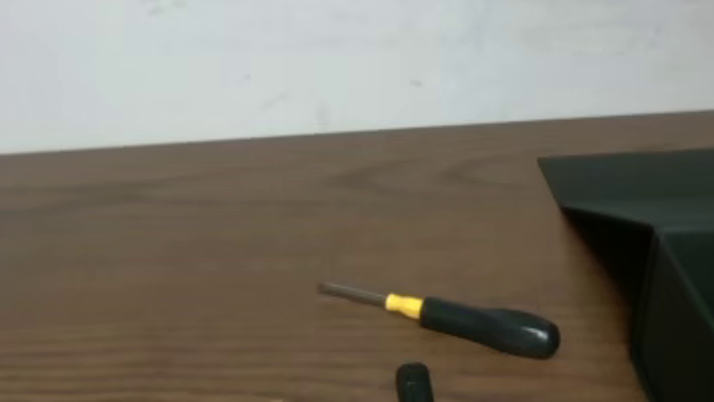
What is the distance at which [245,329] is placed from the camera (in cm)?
38.2

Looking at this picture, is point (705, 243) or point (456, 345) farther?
point (456, 345)

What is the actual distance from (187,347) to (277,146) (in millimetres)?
274

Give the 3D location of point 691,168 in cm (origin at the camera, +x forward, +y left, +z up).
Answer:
(50.5, -26.8, 2.6)

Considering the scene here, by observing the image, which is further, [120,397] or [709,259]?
[120,397]

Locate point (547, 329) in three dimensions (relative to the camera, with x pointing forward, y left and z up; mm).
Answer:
(335, -101, -68)

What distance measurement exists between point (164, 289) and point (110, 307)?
0.034 metres

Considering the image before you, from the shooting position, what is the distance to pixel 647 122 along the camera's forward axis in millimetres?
591

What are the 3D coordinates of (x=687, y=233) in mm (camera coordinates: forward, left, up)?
(296, -155, -15)

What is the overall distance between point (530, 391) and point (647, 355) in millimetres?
60

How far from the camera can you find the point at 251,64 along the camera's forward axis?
1.956 feet

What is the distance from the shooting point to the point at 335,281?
16.40 inches

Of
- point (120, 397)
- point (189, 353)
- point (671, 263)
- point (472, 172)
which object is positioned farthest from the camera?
point (472, 172)

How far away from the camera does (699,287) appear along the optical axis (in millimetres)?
307

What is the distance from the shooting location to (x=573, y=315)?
14.43 inches

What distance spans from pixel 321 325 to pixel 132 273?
14.9 cm

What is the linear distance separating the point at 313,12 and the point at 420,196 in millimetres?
194

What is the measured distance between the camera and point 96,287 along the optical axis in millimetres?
433

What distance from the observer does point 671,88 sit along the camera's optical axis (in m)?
0.596

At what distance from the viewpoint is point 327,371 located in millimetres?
346

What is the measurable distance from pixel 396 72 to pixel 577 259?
0.863ft

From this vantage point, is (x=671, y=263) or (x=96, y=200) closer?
(x=671, y=263)

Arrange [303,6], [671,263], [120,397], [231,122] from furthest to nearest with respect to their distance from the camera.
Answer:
[231,122], [303,6], [120,397], [671,263]
